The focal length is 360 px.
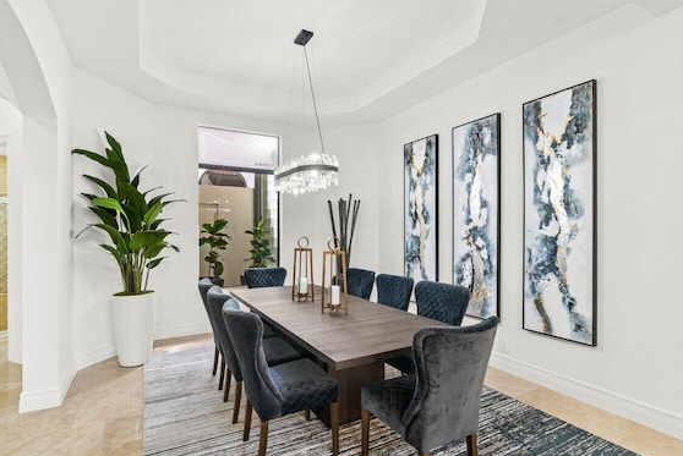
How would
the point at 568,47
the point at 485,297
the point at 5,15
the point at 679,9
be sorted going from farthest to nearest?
the point at 485,297 → the point at 568,47 → the point at 679,9 → the point at 5,15

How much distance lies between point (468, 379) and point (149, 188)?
4124 millimetres

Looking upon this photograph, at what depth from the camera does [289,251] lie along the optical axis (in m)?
5.42

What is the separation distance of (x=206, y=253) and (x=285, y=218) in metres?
1.27

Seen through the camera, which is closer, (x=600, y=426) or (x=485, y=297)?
(x=600, y=426)

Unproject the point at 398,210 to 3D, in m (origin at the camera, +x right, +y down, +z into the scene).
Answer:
(0.76, -0.23, 4.93)

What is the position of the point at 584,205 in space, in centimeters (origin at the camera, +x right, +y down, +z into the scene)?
(189, -17, 292)

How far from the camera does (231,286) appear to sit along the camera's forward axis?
5.40m

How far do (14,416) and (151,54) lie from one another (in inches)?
135

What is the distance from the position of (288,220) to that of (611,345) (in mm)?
3971

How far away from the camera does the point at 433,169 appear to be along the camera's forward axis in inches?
168

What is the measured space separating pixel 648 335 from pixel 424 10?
3.00 m

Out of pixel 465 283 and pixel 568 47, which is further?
pixel 465 283

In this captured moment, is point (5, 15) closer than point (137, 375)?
Yes

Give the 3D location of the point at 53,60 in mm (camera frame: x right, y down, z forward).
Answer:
(-2170, -1259, 2629)

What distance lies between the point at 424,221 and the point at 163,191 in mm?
3283

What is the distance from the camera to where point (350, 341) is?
2.01 m

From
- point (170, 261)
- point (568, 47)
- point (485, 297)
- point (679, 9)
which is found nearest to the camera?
point (679, 9)

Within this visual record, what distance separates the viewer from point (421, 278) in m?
4.45

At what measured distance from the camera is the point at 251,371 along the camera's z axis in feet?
6.10

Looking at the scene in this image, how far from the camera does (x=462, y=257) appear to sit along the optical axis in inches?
154

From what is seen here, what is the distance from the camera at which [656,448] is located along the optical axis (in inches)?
90.6

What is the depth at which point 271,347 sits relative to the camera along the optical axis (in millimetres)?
2689
